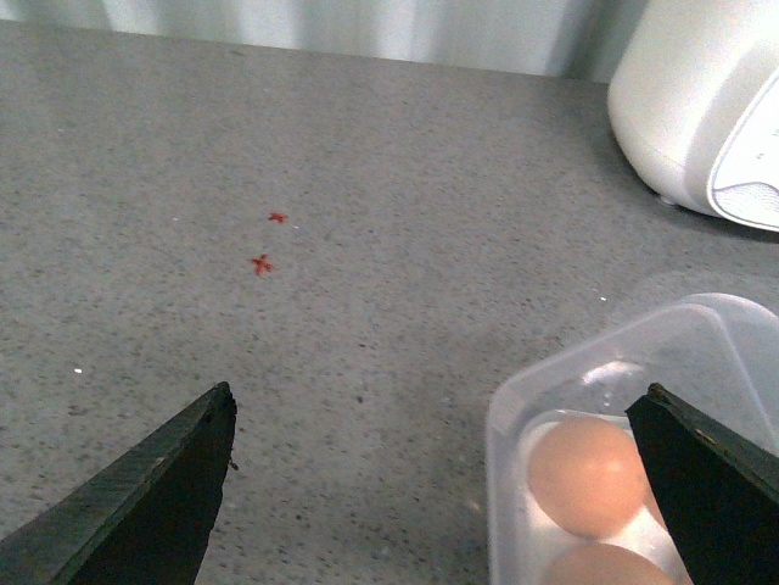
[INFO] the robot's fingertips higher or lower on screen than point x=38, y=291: lower
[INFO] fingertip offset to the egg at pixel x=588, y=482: 0.057 m to the right, then 0.063 m down, then 0.031 m forward
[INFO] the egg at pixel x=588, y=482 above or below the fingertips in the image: below
